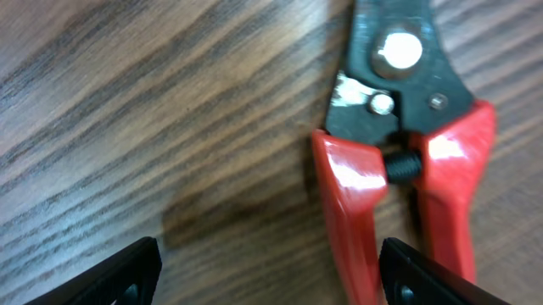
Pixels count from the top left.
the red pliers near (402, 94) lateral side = right
